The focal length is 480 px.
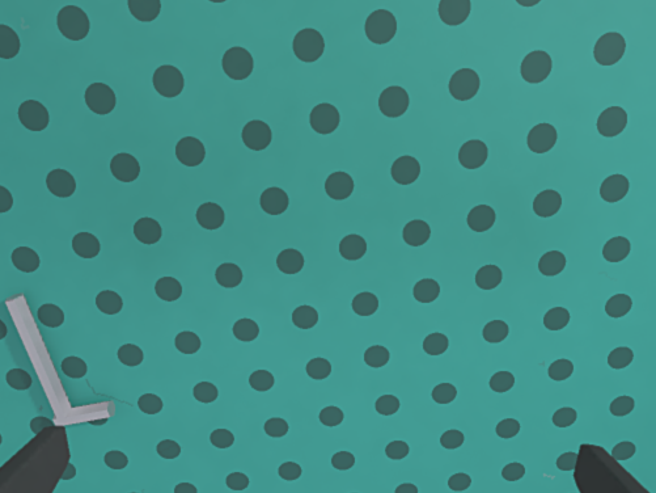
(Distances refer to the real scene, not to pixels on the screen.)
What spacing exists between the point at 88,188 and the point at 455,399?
0.14 meters

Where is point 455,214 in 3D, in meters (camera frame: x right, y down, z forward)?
(0.039, -0.010, 0.149)

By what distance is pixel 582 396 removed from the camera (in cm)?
17.4

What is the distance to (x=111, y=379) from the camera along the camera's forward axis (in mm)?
162

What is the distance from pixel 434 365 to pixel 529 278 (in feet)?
0.14

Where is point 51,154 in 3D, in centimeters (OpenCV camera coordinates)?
(-8.1, -2.7, 13.6)

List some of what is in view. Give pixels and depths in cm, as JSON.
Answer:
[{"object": "hex key", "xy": [50, 371], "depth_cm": 15.5}]

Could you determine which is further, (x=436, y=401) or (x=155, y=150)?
(x=436, y=401)

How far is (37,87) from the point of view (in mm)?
129

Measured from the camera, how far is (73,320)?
15.4cm

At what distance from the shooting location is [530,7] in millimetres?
130

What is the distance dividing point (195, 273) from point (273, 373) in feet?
0.14

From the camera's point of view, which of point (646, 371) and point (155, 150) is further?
point (646, 371)

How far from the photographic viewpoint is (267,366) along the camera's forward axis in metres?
0.16

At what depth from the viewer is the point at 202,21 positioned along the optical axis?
4.98 inches

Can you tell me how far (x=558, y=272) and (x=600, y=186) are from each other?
2.9 centimetres

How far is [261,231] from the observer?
0.15 m
